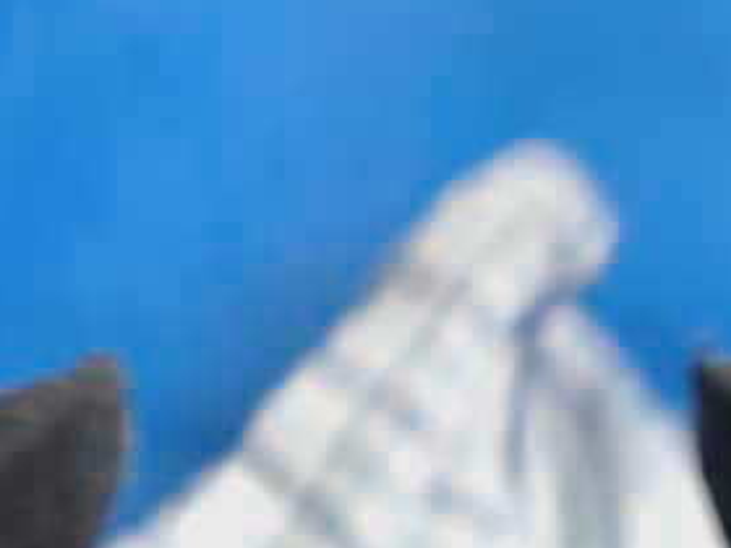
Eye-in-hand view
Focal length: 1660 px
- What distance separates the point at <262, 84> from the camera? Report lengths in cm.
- Roughly 47.2 centimetres
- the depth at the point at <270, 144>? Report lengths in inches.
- Roughly 18.0 inches
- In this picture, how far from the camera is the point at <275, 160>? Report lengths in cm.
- Roughly 45.4 centimetres
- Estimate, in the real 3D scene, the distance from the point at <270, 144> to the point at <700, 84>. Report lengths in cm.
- Roughly 12.3 centimetres
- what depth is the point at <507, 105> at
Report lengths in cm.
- Roughly 46.6 centimetres
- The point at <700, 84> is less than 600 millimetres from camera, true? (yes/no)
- Yes
